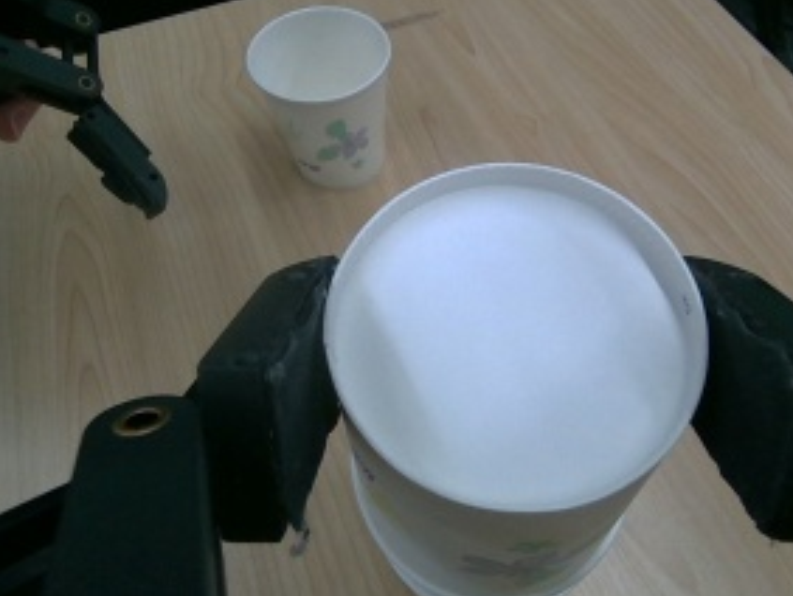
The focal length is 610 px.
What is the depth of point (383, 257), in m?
0.095
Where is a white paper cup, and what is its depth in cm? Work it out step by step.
Position in the image: (319, 52)
Endpoints: (319, 7), (319, 184)
Size in the image = 184 - 7 = 177 px
Actual size ~ 9.5 cm
Distance = focal length * actual size / size in the image = 610 * 9.5 / 177 = 32.7 cm
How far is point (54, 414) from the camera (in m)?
0.292
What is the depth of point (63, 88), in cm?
20.1
